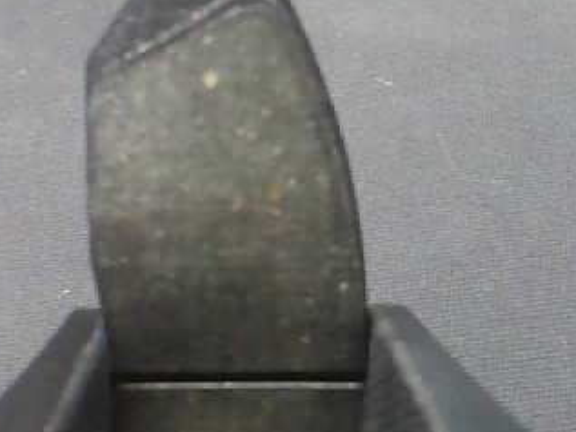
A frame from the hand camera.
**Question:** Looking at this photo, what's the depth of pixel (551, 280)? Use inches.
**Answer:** I'd estimate 16.5 in.

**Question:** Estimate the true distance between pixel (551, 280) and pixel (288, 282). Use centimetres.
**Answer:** About 32.6 cm.

